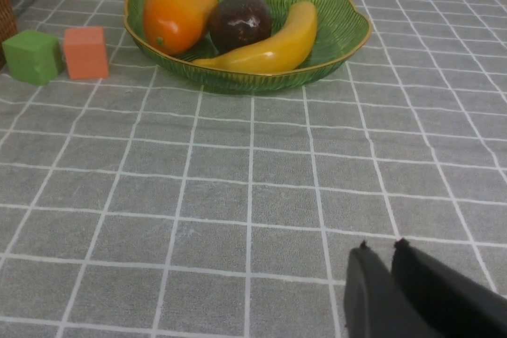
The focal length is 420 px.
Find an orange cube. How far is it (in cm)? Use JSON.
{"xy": [84, 45], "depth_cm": 38.0}
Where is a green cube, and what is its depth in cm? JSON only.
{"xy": [32, 48], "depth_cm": 37.5}
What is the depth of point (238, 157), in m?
0.332
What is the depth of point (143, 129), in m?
0.353
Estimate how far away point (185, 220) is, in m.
0.283
